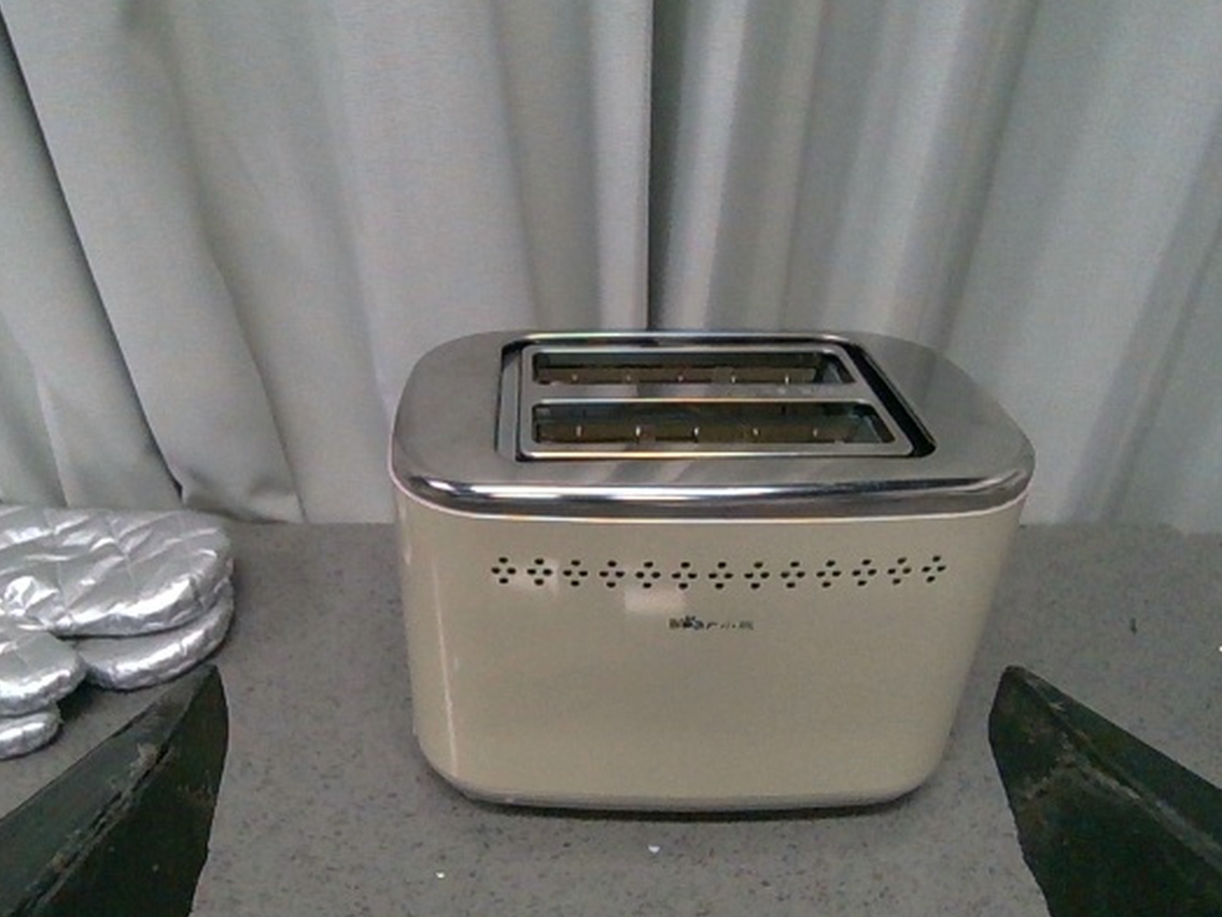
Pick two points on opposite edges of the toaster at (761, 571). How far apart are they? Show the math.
Actual size ≈ 23.2 cm
Edge pixels: (402, 571), (1001, 571)
Apparent size = 1001 − 402 = 599 px
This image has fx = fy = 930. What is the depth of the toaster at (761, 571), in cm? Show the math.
Depth = focal length × actual size / apparent size = 930 × 23.2 / 599 = 36.0 cm
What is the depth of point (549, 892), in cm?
39.2
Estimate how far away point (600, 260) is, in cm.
55.0
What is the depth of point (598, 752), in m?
0.395
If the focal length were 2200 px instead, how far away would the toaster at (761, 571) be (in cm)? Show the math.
Depth = focal length × actual size / apparent size = 2200 × 23.2 / 599 = 85.2 cm
